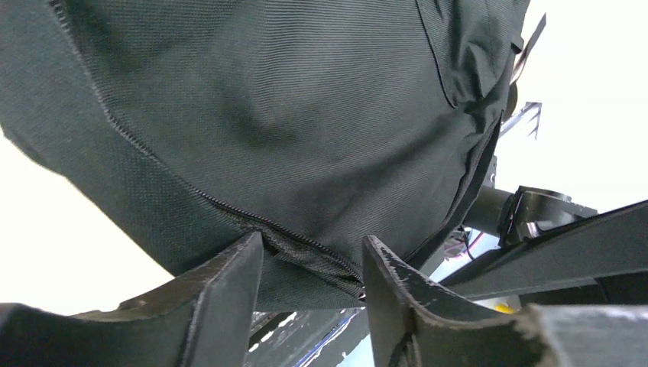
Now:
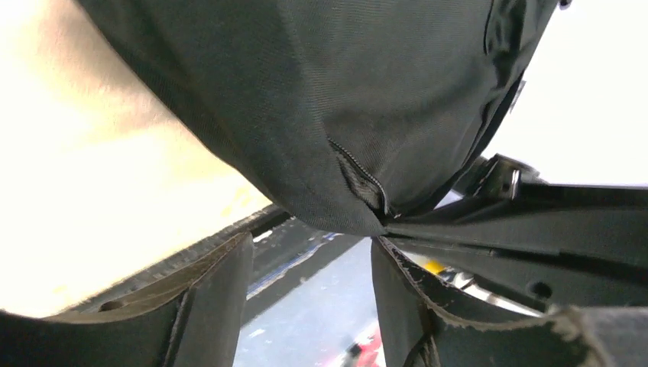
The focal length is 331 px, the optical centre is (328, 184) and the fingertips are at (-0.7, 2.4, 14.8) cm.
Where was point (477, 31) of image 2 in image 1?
[433, 88]
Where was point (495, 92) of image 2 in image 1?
[475, 137]
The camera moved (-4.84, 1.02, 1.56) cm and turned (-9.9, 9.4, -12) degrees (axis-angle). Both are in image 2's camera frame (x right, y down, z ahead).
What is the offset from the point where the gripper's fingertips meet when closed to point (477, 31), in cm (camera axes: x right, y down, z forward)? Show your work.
Same point in image 1: (433, 88)
Lens distortion: small
With the camera's turn undone = (433, 88) rotated by (9.9, -9.4, 12) degrees = (404, 48)
Shift in x = 404 - 477 = -73 px
Pixels from centre = 404 - 328 = 76 px
Depth = (focal length * move right - pixels from centre * move ahead) / shift = (331 * (-4.84) - 76 * 1.56) / (-73) = (-1602.04 - 118.56) / (-73) = -1720.6 / (-73) = 23.6 cm
Right of the camera: about 10.8 cm
Down from the camera: about -11.0 cm
From the fingertips = (right, down, depth) - fingertips = (10.8, -11.0, 23.6) - (-0.7, 2.4, 14.8) = (11.5, -13.4, 8.8) cm
If I closed now, would that point be between the fingertips? no
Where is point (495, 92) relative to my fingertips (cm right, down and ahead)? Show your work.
Same point in image 1: (475, 137)
Lens distortion: small
With the camera's turn undone = (475, 137) rotated by (9.9, -9.4, 12) degrees = (430, 107)
Shift in x = 430 - 495 = -65 px
Pixels from centre = 430 - 328 = 102 px
Depth = (focal length * move right - pixels from centre * move ahead) / shift = (331 * (-4.84) - 102 * 1.56) / (-65) = (-1602.04 - 159.12) / (-65) = -1761.16 / (-65) = 27.1 cm
Right of the camera: about 13.8 cm
Down from the camera: about -7.7 cm
From the fingertips = (right, down, depth) - fingertips = (13.8, -7.7, 27.1) - (-0.7, 2.4, 14.8) = (14.5, -10.1, 12.3) cm
If I closed now, would that point be between the fingertips? no
